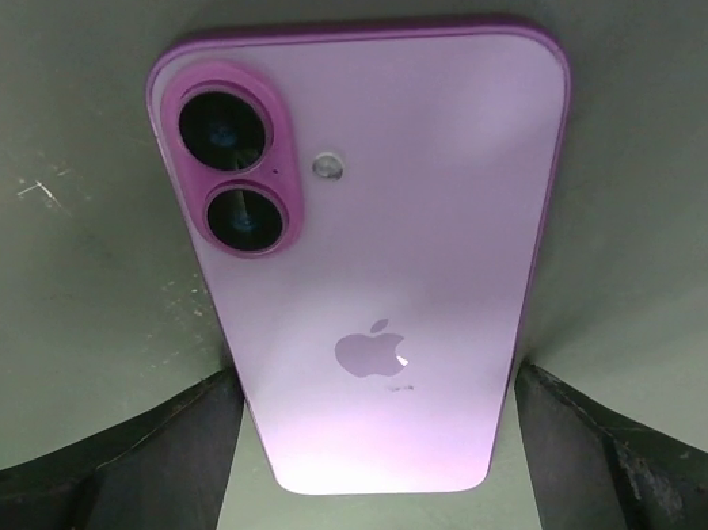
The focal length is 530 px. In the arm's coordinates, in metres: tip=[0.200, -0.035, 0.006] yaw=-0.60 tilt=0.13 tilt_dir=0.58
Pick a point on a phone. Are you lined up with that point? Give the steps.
Phone: at (360, 171)
Where the gripper would land: (375, 379)
Offset right in the image ≈ -0.002 m
Offset up in the image ≈ 0.069 m
Image right, in the arm's axes = (cos(yaw), sin(yaw)) = (cos(-0.60), sin(-0.60)) = (0.825, -0.565)
Image up, in the arm's axes = (-sin(yaw), cos(yaw)) = (0.565, 0.825)
Move = offset right × image right + offset up × image up = -0.002 × (0.825, -0.565) + 0.069 × (0.565, 0.825) = (0.037, 0.058) m
Target = tip + move = (0.200, -0.035) + (0.037, 0.058) = (0.237, 0.023) m
Length of the move = √(0.037² + 0.058²) = 0.069 m
Lined up (within 0.02 m)? 0.069 ≥ 0.02, so no
